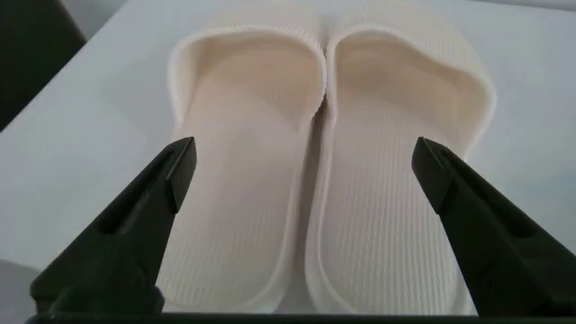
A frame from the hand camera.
Q1. Depth to point column 313, row 129, please. Report lengths in m.
A1. 0.221 m

Q2. How far is point column 110, row 193 located from point column 269, row 151 in m?
A2. 0.113 m

Q3. Estimate how far point column 518, row 294 lies from point column 173, row 133 in the physical scene. Report lengths in m.
A3. 0.216 m

Q4. Estimate the camera's range to point column 106, row 219. Report lengths in m.
A4. 0.079 m

Q5. I want to know how far point column 269, row 151 is from the camera. Report lengths in m.
A5. 0.211 m

Q6. Length of the straight line joining point column 200, row 67 and point column 106, row 219 in m?
A6. 0.192 m

Q7. Is it the case that point column 110, row 193 lies farther from the camera than point column 200, row 67? Return a boolean.
A7. false

Q8. Depth to point column 518, row 294, please. Report lengths in m.
A8. 0.070 m

